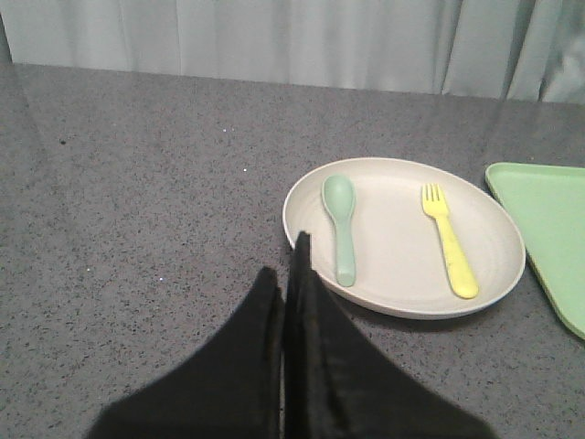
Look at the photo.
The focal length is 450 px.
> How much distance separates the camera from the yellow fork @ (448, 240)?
17.2 inches
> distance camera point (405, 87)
29.9 inches
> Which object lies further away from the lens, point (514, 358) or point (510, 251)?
point (510, 251)
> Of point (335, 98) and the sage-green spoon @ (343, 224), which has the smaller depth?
the sage-green spoon @ (343, 224)
